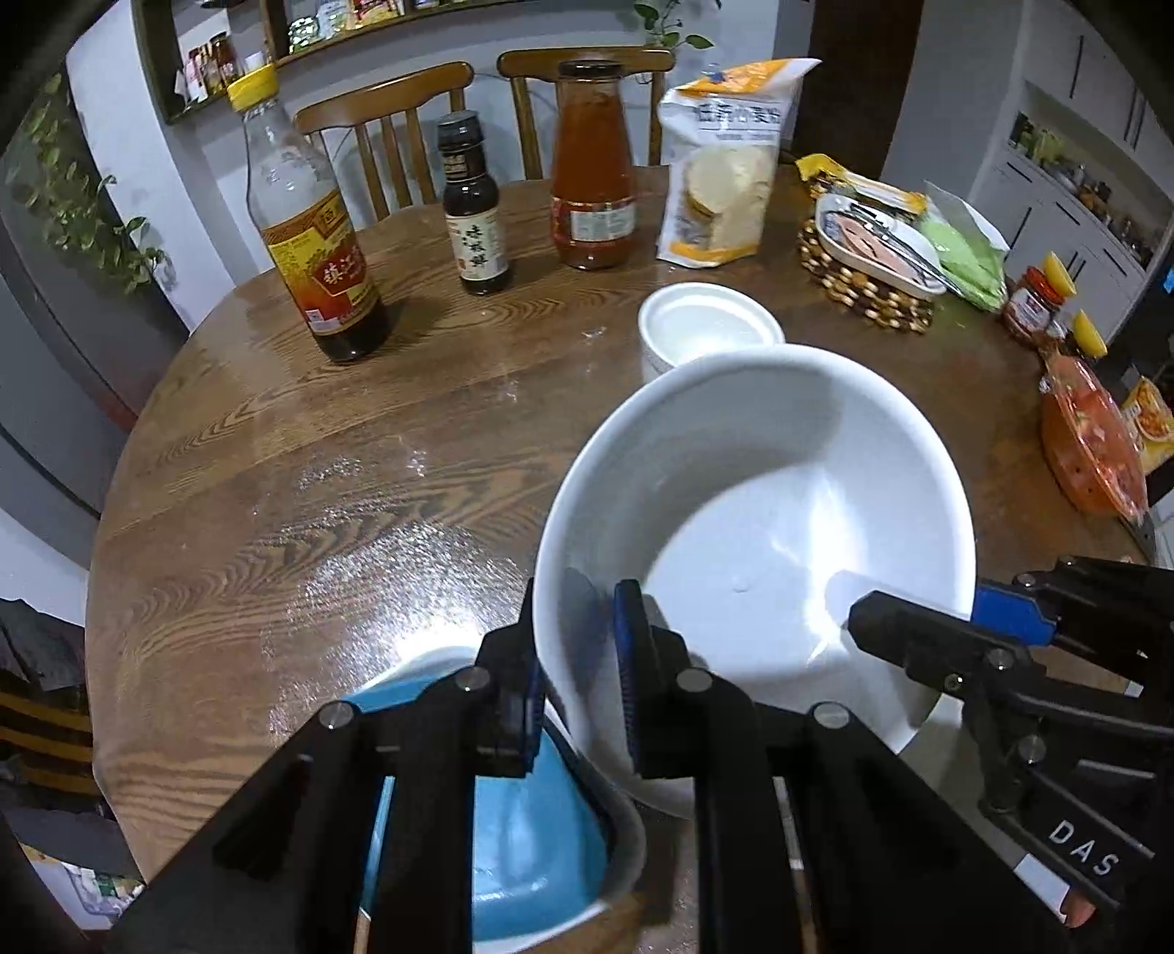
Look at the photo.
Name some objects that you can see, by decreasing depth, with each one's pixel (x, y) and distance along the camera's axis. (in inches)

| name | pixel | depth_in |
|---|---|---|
| woven brown basket | [880, 303] | 12.6 |
| red sauce jar | [593, 209] | 11.7 |
| small dark sauce bottle | [470, 197] | 10.5 |
| small white bowl | [679, 323] | 10.2 |
| white flour bag | [729, 123] | 10.2 |
| yellow-capped sauce bottle | [295, 202] | 7.5 |

